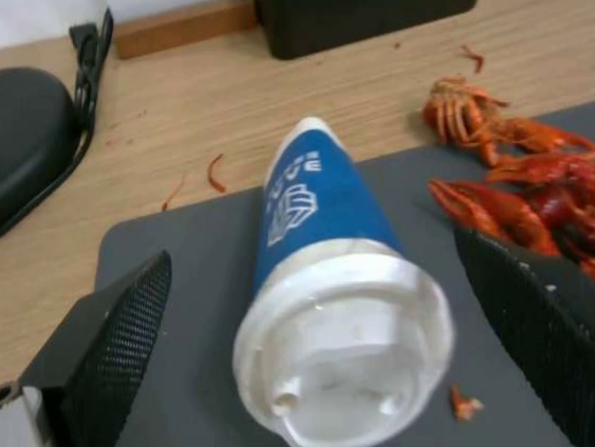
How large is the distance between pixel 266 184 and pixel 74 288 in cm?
15.1

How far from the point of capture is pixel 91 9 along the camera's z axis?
37.8 cm

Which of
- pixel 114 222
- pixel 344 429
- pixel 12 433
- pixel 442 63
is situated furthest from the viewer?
pixel 442 63

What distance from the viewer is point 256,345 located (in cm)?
13.6

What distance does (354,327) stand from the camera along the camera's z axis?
12.7 cm

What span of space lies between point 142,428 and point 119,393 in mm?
128

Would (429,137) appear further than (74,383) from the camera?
Yes

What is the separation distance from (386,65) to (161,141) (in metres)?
0.222

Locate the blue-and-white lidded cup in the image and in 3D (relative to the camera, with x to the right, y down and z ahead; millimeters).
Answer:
(328,272), at (12, 13, 128)

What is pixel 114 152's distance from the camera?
0.304 meters

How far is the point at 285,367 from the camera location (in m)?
0.130

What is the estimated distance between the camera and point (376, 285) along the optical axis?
0.128 metres

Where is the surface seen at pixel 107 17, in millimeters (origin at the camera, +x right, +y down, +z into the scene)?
(-214, -174, 374)

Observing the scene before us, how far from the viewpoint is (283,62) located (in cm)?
35.2

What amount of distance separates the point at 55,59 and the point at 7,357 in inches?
10.77

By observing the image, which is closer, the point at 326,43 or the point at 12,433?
the point at 12,433

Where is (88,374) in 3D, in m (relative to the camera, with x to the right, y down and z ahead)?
(-0.045, 0.025, 0.073)

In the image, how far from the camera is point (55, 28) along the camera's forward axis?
1.262ft
